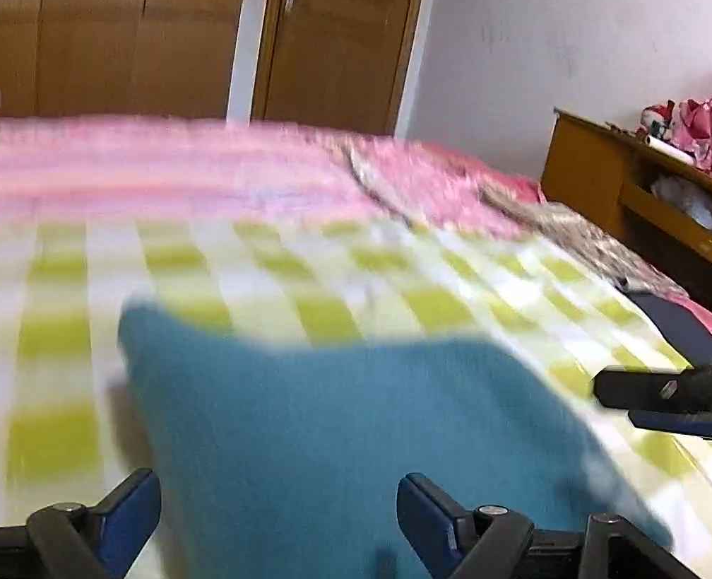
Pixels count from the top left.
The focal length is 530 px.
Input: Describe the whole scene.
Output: A soft teal cloth item lies on a green-and-white checked cover, with dark gripper fingers reaching in from the bottom and right. Behind it are pink patterned fabrics, and a brown wooden piece of furniture with some items on top stands to the right. Wooden doors or panels and a pale wall fill the background.
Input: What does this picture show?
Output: A piece of teal fabric lies on a green-and-white checked cloth in a room, with black and blue gripper fingers at the edges of the view.
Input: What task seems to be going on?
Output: The grippers seem to be handling or folding a piece of teal cloth.
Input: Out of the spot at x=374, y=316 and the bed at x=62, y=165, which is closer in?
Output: the spot at x=374, y=316
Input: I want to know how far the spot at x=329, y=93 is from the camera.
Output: 288 centimeters
